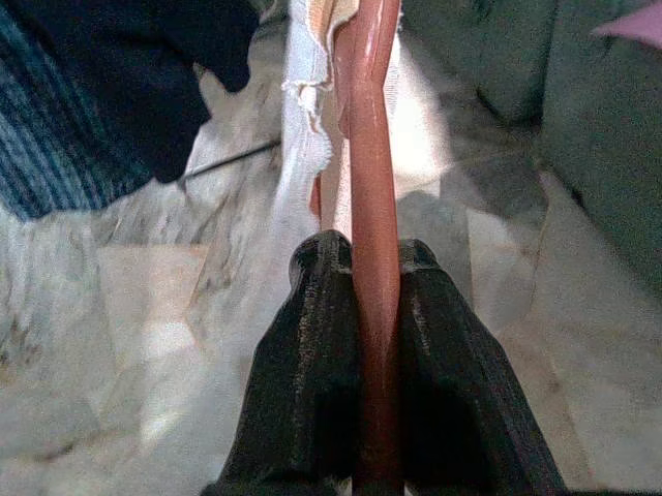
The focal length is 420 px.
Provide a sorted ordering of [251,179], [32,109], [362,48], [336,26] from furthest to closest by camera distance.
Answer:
[251,179] → [32,109] → [336,26] → [362,48]

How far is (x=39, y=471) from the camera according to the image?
78.9 cm

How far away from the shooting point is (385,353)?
6.5 cm

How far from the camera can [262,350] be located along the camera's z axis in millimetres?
62

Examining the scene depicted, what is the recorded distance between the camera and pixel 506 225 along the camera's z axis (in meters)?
0.880

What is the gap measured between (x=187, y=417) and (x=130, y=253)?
1.490ft

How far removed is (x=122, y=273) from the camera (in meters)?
1.003

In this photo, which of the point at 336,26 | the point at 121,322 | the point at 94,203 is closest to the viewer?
the point at 336,26

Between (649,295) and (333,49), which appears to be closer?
(333,49)

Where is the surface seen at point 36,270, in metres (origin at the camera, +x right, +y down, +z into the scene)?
(-0.746, 0.063, 1.063)

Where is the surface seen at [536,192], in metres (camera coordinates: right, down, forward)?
(0.448, -0.114, 0.911)

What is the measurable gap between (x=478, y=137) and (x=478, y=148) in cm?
3.8

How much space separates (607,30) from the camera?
568 mm

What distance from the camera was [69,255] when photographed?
1.074 meters

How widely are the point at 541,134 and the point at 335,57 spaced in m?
0.947

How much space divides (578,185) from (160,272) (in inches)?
36.35

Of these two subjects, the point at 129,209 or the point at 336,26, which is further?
the point at 129,209

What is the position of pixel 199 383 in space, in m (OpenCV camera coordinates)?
(-0.255, 0.269, 0.813)

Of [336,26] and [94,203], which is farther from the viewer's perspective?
[94,203]

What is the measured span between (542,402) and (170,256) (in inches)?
32.76

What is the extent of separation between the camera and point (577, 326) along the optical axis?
2.487 feet

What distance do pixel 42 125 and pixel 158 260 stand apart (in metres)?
0.577

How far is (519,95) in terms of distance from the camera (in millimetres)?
922
